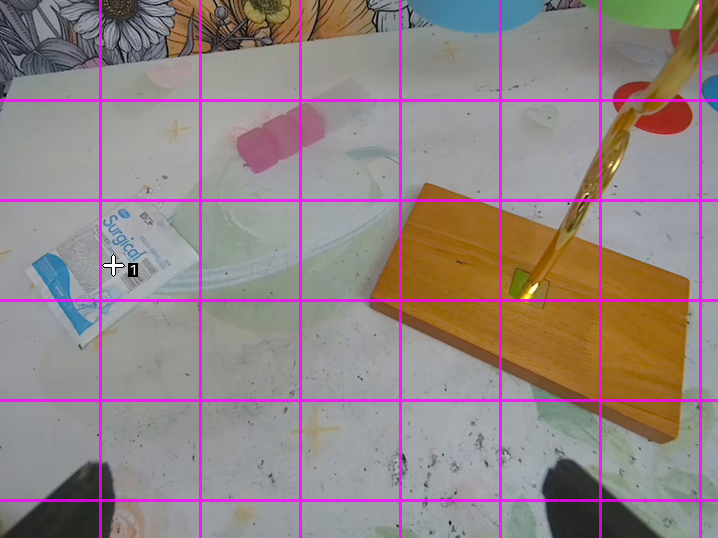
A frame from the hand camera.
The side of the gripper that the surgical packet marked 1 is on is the left.
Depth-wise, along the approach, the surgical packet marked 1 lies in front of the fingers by 10 inches.
